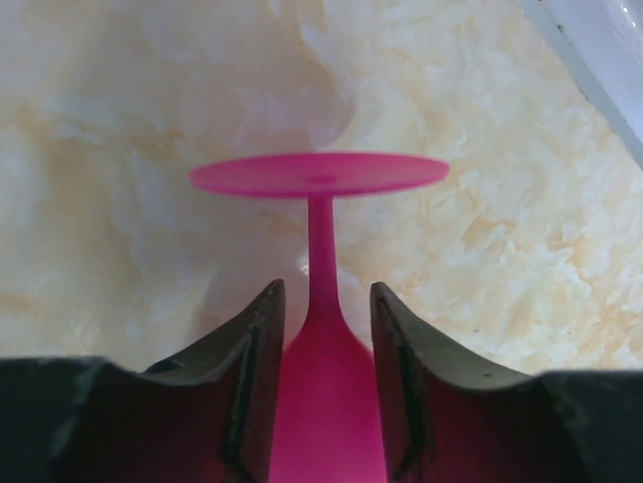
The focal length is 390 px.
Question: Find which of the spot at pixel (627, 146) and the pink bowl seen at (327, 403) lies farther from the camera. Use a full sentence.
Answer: Checking the spot at pixel (627, 146) against the pink bowl seen at (327, 403), the farther from the camera turns out to be the spot at pixel (627, 146).

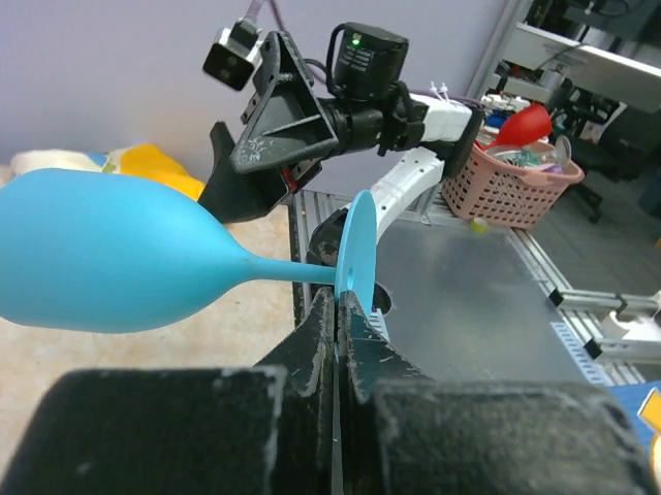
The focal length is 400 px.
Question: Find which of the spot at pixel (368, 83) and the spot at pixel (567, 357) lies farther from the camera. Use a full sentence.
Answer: Checking the spot at pixel (368, 83) against the spot at pixel (567, 357), the farther from the camera turns out to be the spot at pixel (567, 357).

